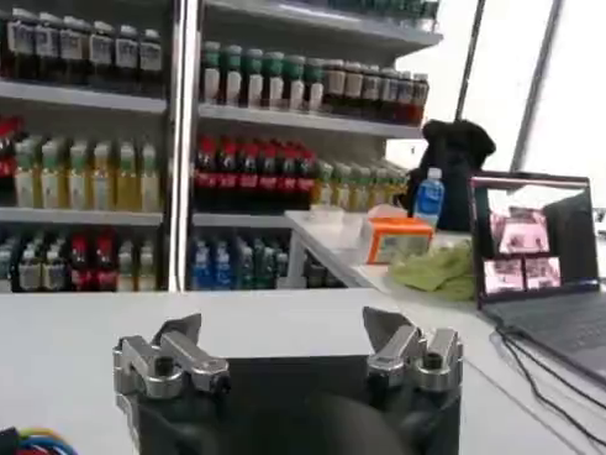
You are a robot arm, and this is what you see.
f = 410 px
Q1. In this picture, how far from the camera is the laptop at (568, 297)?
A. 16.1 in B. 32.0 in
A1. B.

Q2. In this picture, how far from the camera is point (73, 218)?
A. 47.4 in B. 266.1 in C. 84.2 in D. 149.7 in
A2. A.

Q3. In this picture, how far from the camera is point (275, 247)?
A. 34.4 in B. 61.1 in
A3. B.

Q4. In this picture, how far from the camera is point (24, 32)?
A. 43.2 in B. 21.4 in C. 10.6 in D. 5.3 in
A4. A.

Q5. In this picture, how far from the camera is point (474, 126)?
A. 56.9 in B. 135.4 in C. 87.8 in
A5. A.

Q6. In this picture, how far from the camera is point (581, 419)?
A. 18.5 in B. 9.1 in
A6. A.

